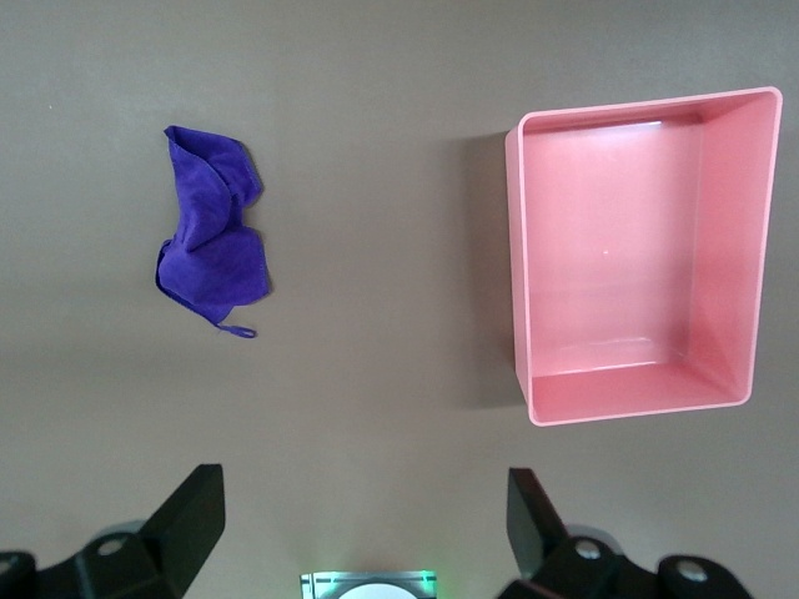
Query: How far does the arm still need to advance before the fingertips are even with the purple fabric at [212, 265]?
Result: Estimated 14.0 inches.
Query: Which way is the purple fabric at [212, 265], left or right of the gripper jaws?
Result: Left, judging by the image.
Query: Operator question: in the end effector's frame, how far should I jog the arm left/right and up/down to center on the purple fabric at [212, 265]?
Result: It's 7.3 inches left and 2.3 inches up in the gripper's frame.
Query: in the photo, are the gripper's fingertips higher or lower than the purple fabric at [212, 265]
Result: In the photo, the gripper's fingertips appear lower than the purple fabric at [212, 265].
